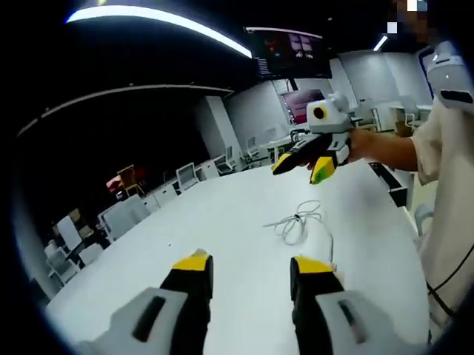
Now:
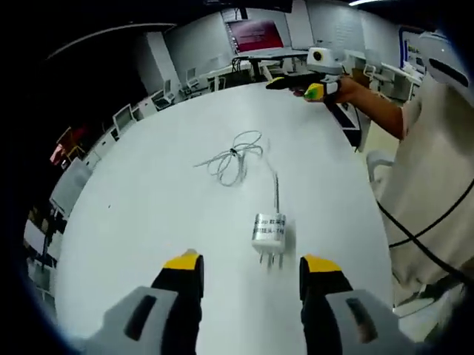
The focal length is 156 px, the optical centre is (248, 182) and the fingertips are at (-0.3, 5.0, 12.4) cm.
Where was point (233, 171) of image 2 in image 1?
[296, 233]
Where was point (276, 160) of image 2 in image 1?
[333, 225]
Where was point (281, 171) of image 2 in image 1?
[337, 235]
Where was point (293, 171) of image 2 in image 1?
[346, 233]
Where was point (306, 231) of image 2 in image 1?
[355, 282]
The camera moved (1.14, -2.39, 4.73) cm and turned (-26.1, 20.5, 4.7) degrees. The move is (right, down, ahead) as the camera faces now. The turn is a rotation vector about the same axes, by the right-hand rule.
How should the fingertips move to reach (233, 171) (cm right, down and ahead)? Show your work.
Same point in image 1: (296, 233)
Lens distortion: too large to triangulate
Depth by eye: about 27.6 cm
Right of the camera = (x - centre x) * depth / focal length = (233 - 248) * 27.6 / 156 = -2.7 cm
Down from the camera = (y - centre y) * depth / focal length = (171 - 182) * 27.6 / 156 = -1.9 cm
From the fingertips = (right, down, depth) - fingertips = (-2.7, -1.9, 27.6) - (-0.3, 5.0, 12.4) = (-2.4, -6.9, 15.2) cm
Between the fingers? no
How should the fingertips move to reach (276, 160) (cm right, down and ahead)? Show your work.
Same point in image 1: (333, 225)
Lens distortion: too large to triangulate
Depth by eye: about 26.9 cm
Right of the camera = (x - centre x) * depth / focal length = (276 - 248) * 26.9 / 156 = 4.8 cm
Down from the camera = (y - centre y) * depth / focal length = (160 - 182) * 26.9 / 156 = -3.8 cm
From the fingertips = (right, down, depth) - fingertips = (4.8, -3.8, 26.9) - (-0.3, 5.0, 12.4) = (5.1, -8.8, 14.5) cm
Between the fingers? no
